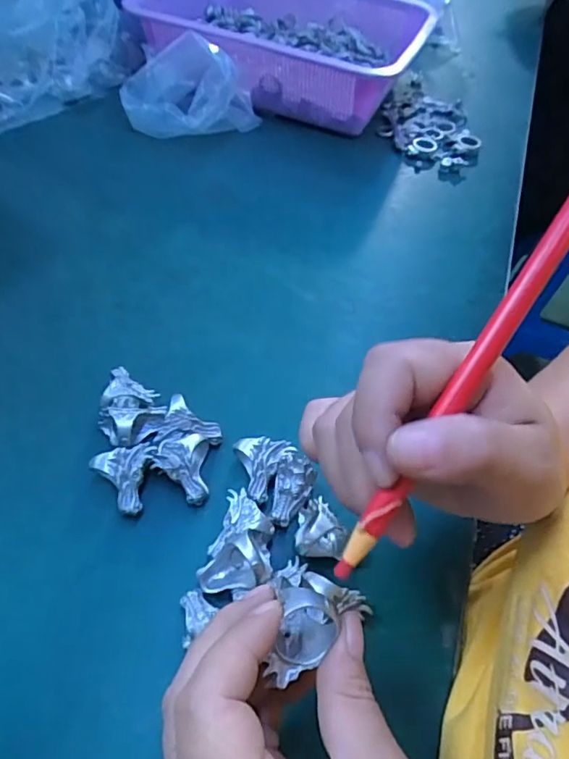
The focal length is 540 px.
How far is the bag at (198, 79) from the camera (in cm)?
52.4
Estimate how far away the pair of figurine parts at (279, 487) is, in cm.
30.6
